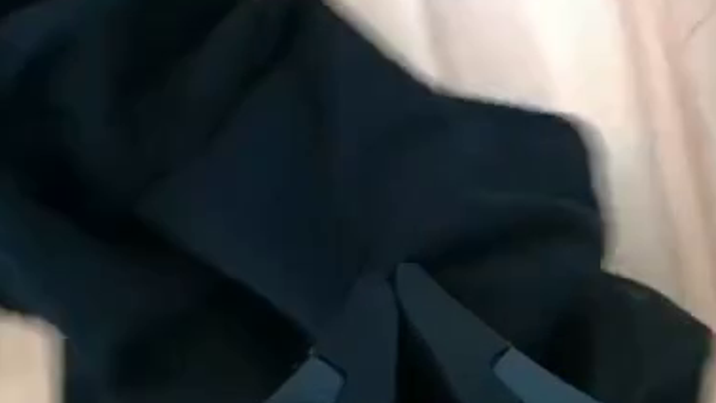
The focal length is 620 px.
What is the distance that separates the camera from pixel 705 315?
0.216 meters

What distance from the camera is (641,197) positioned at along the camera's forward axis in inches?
8.95

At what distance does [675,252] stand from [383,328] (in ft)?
0.574

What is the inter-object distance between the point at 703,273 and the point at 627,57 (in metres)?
0.083

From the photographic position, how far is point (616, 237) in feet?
0.752

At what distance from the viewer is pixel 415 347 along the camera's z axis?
0.270ft

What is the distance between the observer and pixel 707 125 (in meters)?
0.221

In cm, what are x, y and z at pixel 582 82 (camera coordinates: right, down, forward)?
(8.6, -4.6, 24.0)

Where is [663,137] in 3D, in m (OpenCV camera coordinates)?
(0.111, -0.023, 0.226)

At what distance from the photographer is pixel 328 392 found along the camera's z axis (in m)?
0.064

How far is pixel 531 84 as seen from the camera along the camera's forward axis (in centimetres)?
24.7

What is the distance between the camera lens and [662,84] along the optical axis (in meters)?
0.228

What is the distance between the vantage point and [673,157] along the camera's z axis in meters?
0.225

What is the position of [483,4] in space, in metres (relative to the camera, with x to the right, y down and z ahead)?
(0.052, -0.082, 0.258)
